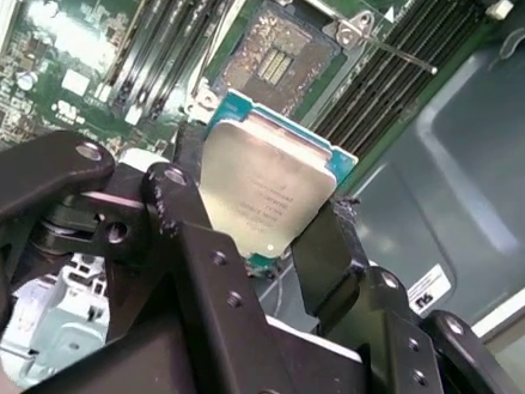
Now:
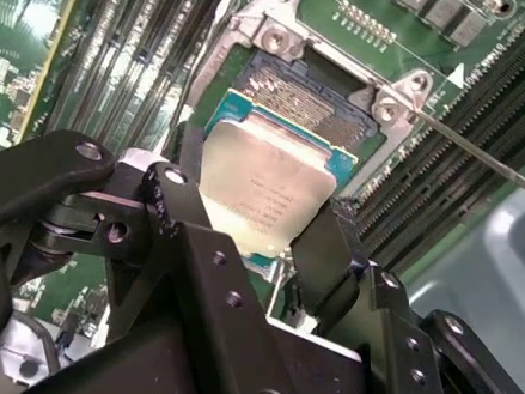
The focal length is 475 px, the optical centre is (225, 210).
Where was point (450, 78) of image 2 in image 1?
[385, 16]
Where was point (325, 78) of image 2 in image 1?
[307, 16]
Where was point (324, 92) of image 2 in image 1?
[306, 25]
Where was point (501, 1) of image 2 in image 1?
out of view
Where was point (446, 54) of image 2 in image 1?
[382, 0]
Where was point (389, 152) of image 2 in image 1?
[349, 68]
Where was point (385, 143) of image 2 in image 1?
[346, 61]
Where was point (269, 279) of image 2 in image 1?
hidden
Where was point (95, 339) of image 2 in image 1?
hidden
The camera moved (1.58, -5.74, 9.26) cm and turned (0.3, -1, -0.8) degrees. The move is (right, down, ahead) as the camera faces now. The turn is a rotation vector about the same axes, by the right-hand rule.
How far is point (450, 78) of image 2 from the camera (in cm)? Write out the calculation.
Same point in image 1: (385, 16)
Lens distortion: small
Corrected for the turn = (385, 16) rotated by (-0.3, 1, 0.8) degrees = (397, 20)
Parallax in y = 20 - 78 = -58 px
Pixels from centre = 20 - 210 = -190 px
Depth = (focal length × move down - pixels from centre × move ahead) / parallax = (475 × (-5.74) - (-190) × 9.26) / (-58) = (-2726.5 - (-1759.4)) / (-58) = -967.1 / (-58) = 16.7 cm
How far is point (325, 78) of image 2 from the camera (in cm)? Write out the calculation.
Same point in image 1: (307, 16)
Lens distortion: small
Corrected for the turn = (307, 16) rotated by (-0.3, 1, 0.8) degrees = (318, 19)
Parallax in y = 19 - 78 = -59 px
Pixels from centre = 19 - 210 = -191 px
Depth = (focal length × move down - pixels from centre × move ahead) / parallax = (475 × (-5.74) - (-191) × 9.26) / (-59) = (-2726.5 - (-1768.66)) / (-59) = -957.84 / (-59) = 16.2 cm
